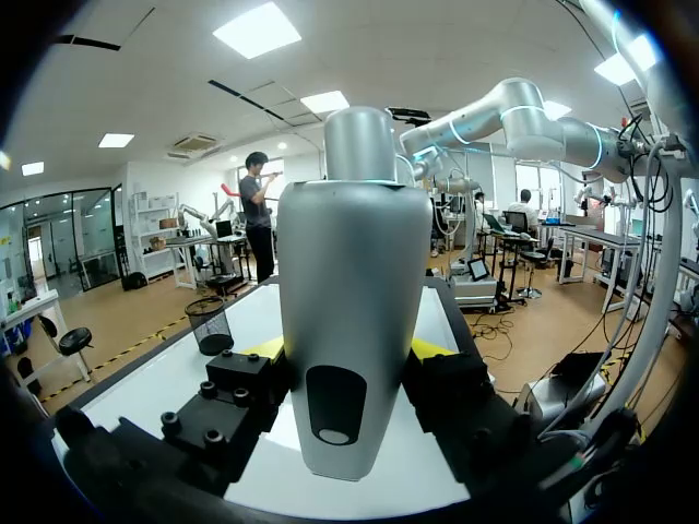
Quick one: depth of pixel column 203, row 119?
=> I'd estimate 2.55 m.
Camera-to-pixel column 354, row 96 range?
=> Approximately 2.79 m.
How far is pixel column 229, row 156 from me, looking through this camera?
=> Its depth is about 4.59 m.
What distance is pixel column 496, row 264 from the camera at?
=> Somewhere near 2.96 m.
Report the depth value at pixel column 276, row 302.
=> The camera is 0.64 m from pixel column 276, row 302.
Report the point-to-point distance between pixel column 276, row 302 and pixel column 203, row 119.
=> My estimate is 3.54 m.
